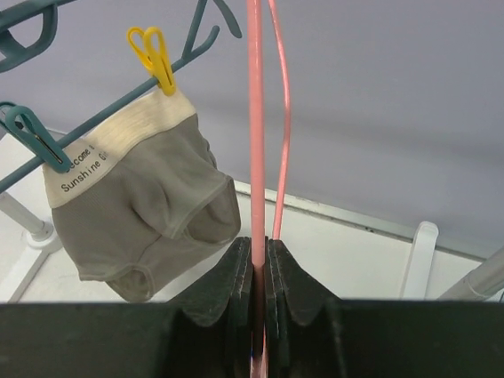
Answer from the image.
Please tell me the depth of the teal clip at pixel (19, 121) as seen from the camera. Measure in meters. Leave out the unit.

0.224

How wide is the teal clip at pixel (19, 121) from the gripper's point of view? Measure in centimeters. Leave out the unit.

1.6

